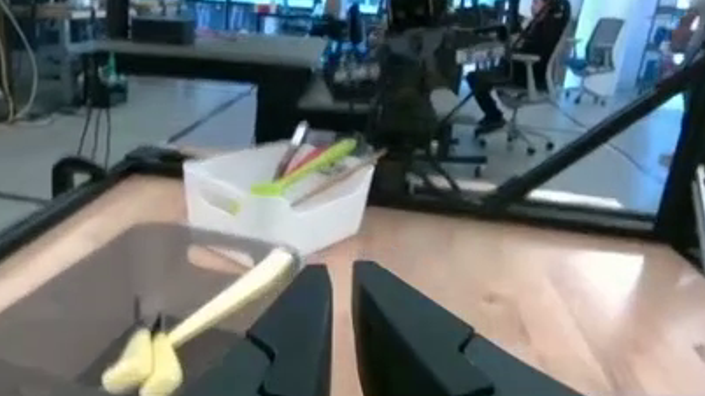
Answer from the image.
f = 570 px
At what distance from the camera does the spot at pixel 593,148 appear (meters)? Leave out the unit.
0.739
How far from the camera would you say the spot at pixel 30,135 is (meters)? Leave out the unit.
3.804
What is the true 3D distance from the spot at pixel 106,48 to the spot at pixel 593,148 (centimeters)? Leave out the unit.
89.0
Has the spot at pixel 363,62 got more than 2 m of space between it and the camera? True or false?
false
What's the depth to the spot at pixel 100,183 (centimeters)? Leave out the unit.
69.6
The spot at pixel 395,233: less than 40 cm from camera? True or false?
false
